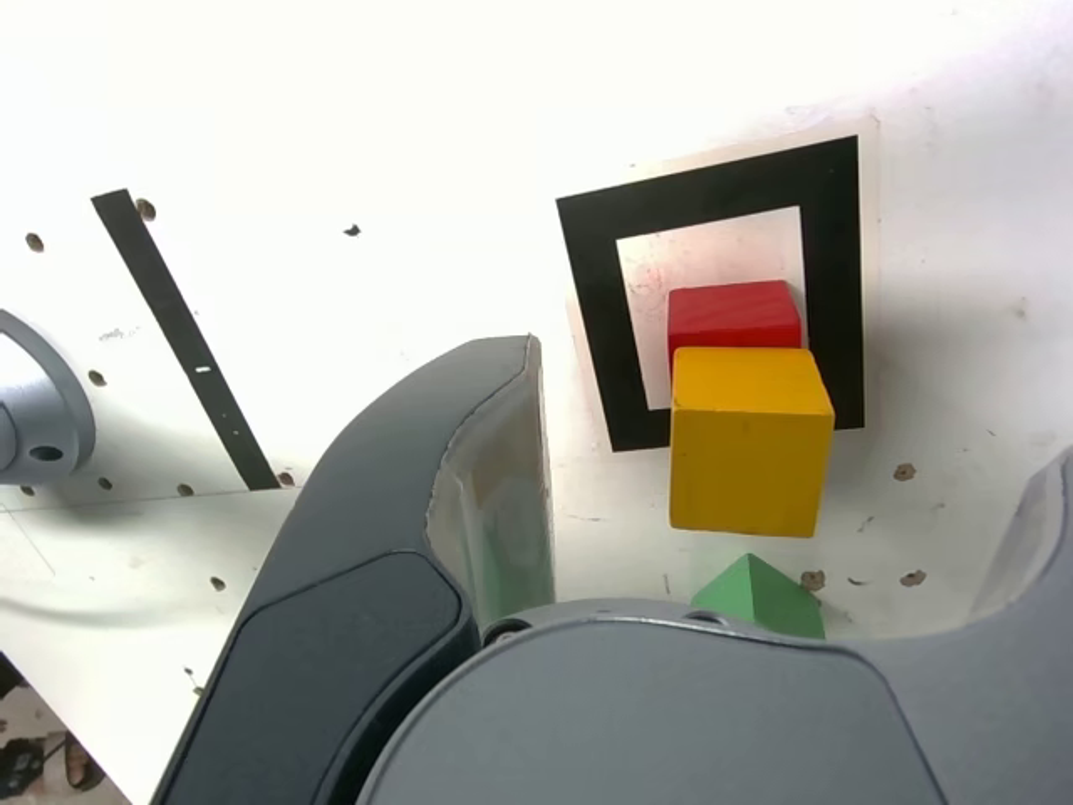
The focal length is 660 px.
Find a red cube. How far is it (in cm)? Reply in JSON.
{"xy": [733, 312], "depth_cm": 20.9}
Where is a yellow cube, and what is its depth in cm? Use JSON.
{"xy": [750, 438], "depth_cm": 16.9}
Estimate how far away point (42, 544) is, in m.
0.393
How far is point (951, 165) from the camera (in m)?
0.200
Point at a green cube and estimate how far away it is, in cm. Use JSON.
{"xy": [760, 597], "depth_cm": 26.7}
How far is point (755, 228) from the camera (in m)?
0.221
